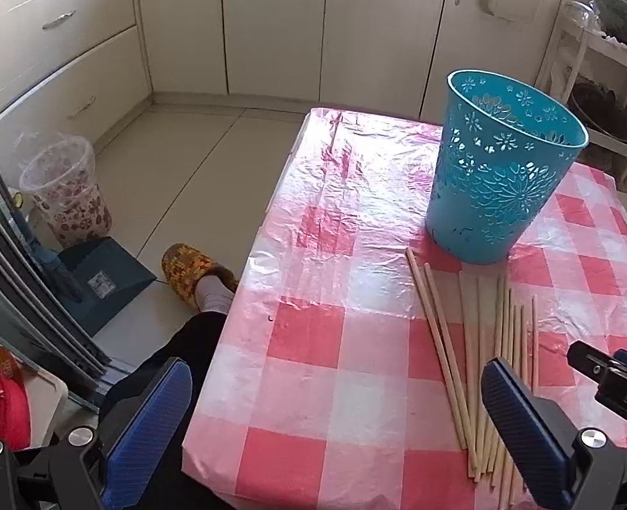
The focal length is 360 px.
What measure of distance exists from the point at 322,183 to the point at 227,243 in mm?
587

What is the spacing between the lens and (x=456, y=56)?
98.6 centimetres

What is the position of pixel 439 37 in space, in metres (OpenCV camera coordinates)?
(0.394, -0.702, 0.955)

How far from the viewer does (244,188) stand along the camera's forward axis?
106.7 cm

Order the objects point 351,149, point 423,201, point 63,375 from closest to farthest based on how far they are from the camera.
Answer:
point 423,201, point 351,149, point 63,375

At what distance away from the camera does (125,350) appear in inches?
28.06

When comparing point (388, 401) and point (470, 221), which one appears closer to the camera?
point (388, 401)

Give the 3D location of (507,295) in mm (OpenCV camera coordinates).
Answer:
(186, 39, 309)

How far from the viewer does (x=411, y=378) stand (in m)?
0.259

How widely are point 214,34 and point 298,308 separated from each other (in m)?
1.233

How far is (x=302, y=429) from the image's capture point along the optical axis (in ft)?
0.750

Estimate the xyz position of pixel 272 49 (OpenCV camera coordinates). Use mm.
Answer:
(-155, -729, 1131)

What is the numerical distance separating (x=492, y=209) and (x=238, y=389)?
0.250m

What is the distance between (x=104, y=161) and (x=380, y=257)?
1.224 metres

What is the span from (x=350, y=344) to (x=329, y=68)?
3.714 feet

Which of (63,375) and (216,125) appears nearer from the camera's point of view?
(63,375)

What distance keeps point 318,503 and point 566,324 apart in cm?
28.4

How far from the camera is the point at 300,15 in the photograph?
1.013m

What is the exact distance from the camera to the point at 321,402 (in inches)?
9.59

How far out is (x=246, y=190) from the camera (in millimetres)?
1059

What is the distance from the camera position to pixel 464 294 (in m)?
0.313

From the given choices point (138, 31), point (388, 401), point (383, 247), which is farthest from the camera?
point (138, 31)

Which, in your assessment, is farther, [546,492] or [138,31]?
[138,31]
